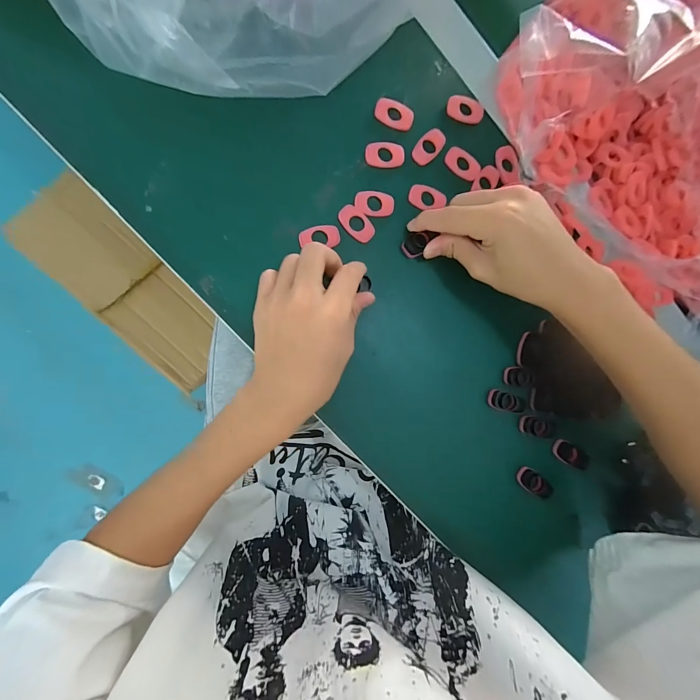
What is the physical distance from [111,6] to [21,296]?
1.565 metres

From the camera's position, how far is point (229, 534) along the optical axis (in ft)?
0.994

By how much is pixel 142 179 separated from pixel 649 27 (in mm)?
408

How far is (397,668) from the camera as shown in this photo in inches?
7.66

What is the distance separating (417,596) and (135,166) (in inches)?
16.49

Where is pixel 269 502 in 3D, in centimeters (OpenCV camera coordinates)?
(-8.2, 15.6, 32.4)

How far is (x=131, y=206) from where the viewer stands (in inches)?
9.13

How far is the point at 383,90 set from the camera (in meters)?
0.262

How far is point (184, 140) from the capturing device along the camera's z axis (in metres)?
0.248

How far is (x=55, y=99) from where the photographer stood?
0.229 metres

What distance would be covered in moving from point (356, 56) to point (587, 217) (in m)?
0.242

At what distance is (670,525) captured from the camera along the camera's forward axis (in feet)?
1.058

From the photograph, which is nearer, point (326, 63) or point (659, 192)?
point (326, 63)

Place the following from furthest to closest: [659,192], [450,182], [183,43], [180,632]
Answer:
[659,192], [450,182], [180,632], [183,43]

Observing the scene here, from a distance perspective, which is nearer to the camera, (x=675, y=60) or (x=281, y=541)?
(x=675, y=60)

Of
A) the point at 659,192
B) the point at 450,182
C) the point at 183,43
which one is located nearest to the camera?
the point at 183,43

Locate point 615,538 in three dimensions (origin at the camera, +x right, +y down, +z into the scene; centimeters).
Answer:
(21.7, 15.4, 25.9)

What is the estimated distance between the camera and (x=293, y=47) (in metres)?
0.217

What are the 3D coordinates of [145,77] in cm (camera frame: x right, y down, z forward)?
(-12.0, -16.0, 18.6)

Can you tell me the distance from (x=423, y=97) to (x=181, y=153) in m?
0.206

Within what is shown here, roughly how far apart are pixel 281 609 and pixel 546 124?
468 millimetres

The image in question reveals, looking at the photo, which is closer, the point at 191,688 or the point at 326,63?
the point at 191,688

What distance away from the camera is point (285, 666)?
22.1 cm
